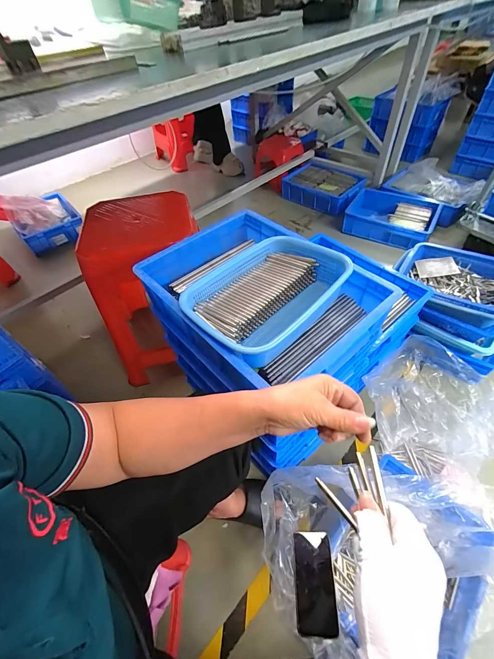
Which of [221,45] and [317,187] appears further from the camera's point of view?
[317,187]

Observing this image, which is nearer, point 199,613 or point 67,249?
point 199,613

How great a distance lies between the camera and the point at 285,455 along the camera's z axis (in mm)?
596

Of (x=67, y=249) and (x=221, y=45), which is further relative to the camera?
(x=67, y=249)

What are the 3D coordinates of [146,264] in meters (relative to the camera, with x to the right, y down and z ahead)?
(-0.192, -0.121, 0.561)

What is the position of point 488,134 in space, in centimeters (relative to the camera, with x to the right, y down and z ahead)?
(134.6, -107.3, 162.7)

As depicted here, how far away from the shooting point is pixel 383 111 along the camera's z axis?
6.499 ft

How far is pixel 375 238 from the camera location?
141.4 cm

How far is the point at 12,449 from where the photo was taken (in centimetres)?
20.8

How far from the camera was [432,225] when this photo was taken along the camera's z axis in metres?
1.308

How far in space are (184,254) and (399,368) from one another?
710 mm

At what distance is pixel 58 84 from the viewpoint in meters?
0.535

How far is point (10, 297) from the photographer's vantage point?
1.395m

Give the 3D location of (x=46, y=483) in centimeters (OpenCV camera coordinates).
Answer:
(-17.2, 13.5, 24.0)

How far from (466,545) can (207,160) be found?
2016 millimetres

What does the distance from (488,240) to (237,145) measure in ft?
6.111

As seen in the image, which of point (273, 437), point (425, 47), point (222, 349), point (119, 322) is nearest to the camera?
point (222, 349)

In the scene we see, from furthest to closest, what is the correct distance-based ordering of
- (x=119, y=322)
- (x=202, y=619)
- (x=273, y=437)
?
(x=119, y=322), (x=202, y=619), (x=273, y=437)

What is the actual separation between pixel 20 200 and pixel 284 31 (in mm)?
1328

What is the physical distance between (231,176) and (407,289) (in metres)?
1.633

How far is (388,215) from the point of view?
1491 mm

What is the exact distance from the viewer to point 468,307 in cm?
78.0

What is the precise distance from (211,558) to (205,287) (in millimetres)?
653
